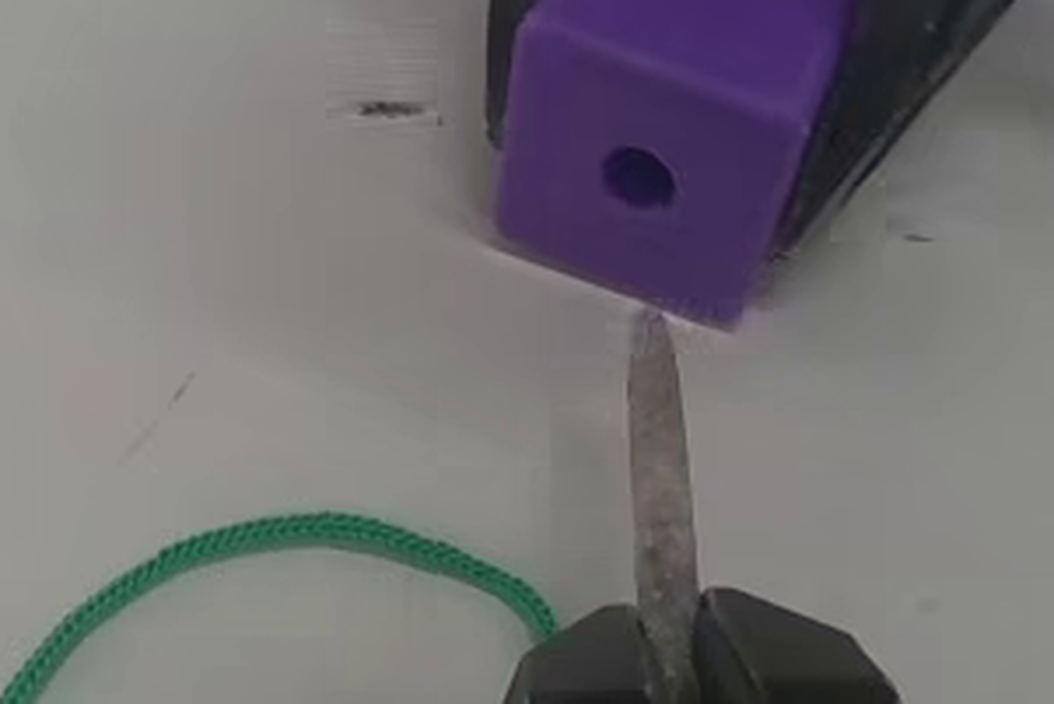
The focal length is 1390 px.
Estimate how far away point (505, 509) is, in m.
0.14
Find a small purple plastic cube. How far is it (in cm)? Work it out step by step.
Position in the image: (681, 99)
Edges: (515, 45), (802, 149)
Apparent size = √((802 − 515)² + (149 − 45)²) = 305 px
Real size ≈ 3.2 cm
Distance = focal length × real size ÷ apparent size = 1390 × 3.2 ÷ 305 = 14.6 cm
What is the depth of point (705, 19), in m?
0.15
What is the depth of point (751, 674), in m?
0.08
